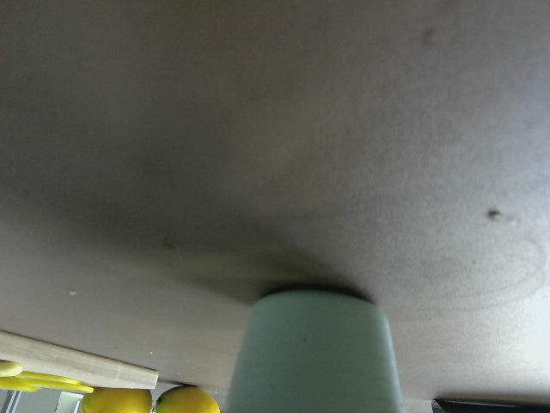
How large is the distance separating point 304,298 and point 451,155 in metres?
0.085

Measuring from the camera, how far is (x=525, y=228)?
10.0 cm

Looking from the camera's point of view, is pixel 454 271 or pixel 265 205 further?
pixel 454 271

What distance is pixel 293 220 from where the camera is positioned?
10.7cm

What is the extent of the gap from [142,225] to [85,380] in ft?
1.132

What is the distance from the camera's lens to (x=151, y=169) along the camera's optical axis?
9.3cm

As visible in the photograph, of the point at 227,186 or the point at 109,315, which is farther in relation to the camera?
the point at 109,315

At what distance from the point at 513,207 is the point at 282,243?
0.200 ft

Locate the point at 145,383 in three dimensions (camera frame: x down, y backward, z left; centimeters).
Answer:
(17.4, -38.8, 12.7)

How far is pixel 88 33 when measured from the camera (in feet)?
0.203

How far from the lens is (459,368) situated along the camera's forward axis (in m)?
0.255

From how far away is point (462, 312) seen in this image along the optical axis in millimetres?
159

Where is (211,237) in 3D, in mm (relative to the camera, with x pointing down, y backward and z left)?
(10, -122, 20)

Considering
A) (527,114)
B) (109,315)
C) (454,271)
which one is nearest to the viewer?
(527,114)

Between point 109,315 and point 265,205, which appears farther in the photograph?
point 109,315

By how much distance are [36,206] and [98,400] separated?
0.406 metres

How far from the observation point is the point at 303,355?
0.132 metres

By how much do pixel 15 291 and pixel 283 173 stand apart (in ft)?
0.572

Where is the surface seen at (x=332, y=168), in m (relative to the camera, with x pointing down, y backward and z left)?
(-0.008, -0.086, -0.012)

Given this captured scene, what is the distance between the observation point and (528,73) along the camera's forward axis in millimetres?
61

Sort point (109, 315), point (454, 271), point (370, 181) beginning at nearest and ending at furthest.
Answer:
point (370, 181) → point (454, 271) → point (109, 315)

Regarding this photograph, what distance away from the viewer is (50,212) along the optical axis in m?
0.117
